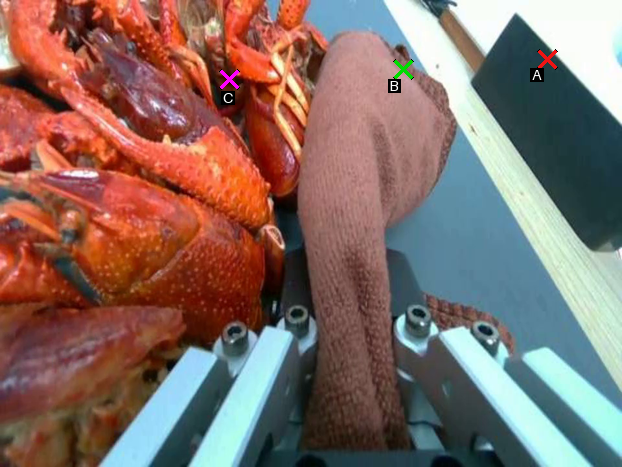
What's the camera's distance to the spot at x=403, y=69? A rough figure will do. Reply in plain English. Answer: About 0.15 meters from the camera.
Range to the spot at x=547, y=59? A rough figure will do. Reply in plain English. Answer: The spot at x=547, y=59 sits about 0.38 meters away.
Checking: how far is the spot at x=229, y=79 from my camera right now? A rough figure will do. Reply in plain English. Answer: Depth: 0.15 meters.
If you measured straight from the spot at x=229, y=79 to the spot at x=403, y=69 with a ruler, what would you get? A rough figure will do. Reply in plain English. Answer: It's about 0.08 meters.
